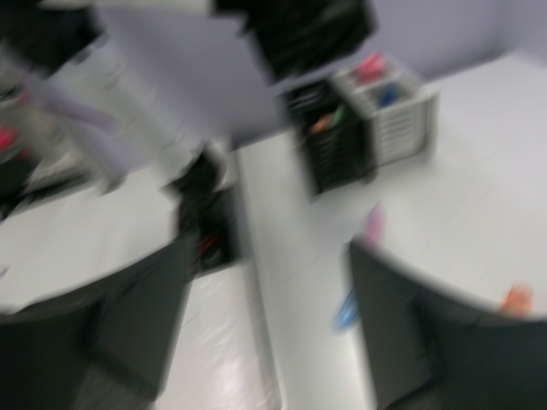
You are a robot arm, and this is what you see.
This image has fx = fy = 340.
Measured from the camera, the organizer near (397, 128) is 54.5 cm away.
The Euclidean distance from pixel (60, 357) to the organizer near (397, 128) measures 55.6 cm.
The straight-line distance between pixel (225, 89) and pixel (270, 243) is 39.1 cm.
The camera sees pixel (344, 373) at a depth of 38.0 cm.
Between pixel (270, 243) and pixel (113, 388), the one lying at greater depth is pixel (270, 243).
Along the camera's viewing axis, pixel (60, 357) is 6.3 cm out.
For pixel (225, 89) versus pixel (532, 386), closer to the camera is pixel (532, 386).
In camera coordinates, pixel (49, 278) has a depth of 63.5 cm.
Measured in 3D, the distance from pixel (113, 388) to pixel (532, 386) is 8.7 cm.
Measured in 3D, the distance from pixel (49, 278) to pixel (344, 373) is 57.8 cm.
